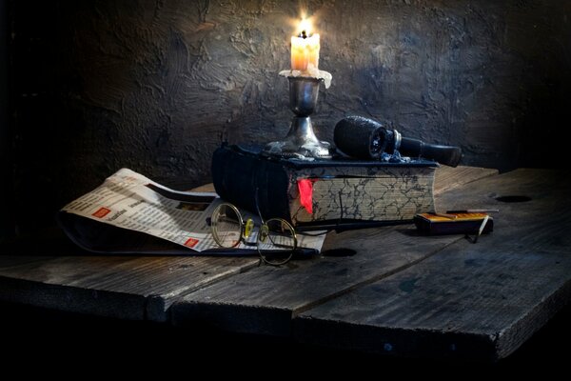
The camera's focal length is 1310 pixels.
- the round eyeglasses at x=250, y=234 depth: 1.33m
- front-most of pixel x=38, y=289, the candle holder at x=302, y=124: Pixel x=38, y=289
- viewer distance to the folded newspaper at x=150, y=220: 1.35m
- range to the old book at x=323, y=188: 1.37m
